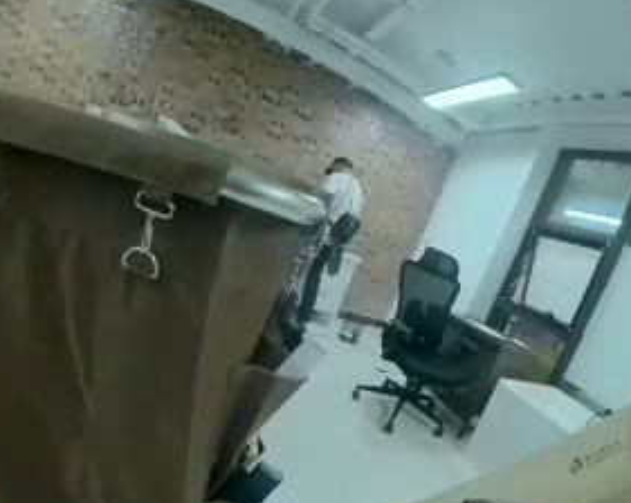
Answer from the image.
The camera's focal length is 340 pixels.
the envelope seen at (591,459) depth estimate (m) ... 0.10
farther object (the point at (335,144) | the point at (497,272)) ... point at (335,144)
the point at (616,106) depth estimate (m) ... 1.86
